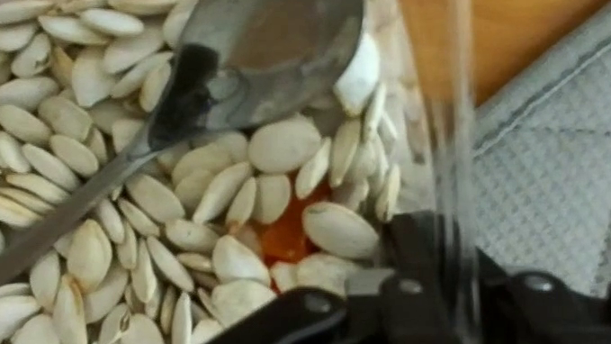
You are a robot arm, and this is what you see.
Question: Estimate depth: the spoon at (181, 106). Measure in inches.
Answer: Roughly 6.4 in.

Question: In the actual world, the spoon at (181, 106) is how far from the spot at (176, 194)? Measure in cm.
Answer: The distance is about 2.4 cm.

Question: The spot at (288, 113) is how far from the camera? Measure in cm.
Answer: Roughly 16.1 cm.

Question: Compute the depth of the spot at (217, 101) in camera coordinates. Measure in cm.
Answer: Its depth is about 16.2 cm.

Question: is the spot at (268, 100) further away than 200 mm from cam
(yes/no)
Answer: No

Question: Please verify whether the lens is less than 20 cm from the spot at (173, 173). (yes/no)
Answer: Yes

